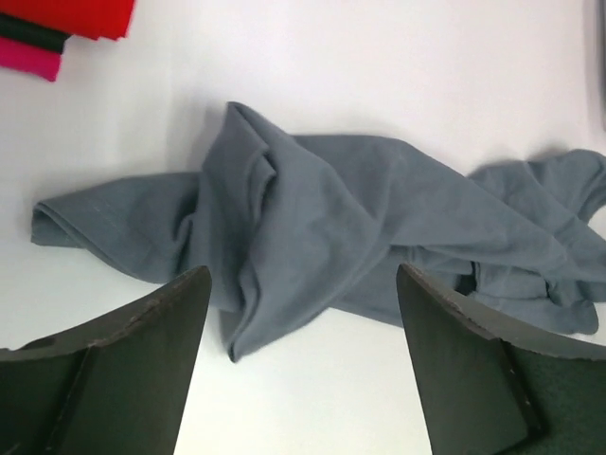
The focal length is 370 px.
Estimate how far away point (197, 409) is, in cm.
24.2
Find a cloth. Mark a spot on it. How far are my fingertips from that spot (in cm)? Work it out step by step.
Where the fingertips would meet: pixel (300, 272), depth: about 14.9 cm
Cloth: pixel (17, 56), depth: about 17.7 cm
Ahead = object depth - fingertip depth = 17.7 - 14.9 = 2.8 cm
Right of the fingertips: about -13.7 cm
Down from the fingertips: about -10.0 cm
Total distance = sqrt(ahead^2 + right^2 + down^2) = sqrt(2.8^2 + (-13.7)^2 + (-10.0)^2) = 17.2 cm
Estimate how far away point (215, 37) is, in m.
0.247
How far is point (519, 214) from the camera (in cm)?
38.7
